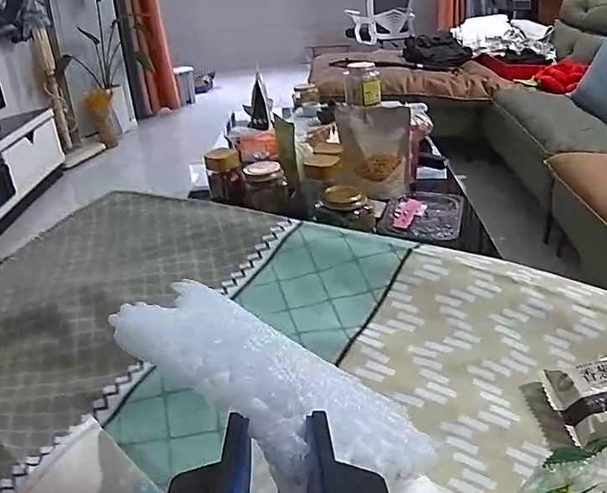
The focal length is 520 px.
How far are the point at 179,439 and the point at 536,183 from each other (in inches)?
67.05

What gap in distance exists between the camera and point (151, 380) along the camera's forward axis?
0.828ft

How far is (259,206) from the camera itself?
110.9 centimetres

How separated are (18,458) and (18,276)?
0.18m

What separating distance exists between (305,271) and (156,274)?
0.10 m

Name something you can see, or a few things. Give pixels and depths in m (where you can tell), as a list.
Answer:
- tablecloth (577, 308): 0.271 m
- white foam sheet (257, 371)

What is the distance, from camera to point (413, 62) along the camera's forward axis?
249.5cm

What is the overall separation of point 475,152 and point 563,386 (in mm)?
2181

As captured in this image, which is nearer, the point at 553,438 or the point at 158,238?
the point at 553,438

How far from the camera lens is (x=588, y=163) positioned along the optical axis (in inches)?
53.57

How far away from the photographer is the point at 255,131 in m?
1.53

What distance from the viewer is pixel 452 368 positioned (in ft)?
0.82

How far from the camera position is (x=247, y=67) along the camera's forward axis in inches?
172.04

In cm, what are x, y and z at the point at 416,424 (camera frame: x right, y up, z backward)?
(5.3, -8.0, -22.3)

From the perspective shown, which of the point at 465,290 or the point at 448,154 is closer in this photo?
the point at 465,290

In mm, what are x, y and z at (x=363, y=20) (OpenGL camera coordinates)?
(467, 1709, -3645)

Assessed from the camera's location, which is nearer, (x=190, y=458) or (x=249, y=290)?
(x=190, y=458)

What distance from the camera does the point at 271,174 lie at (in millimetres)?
1103
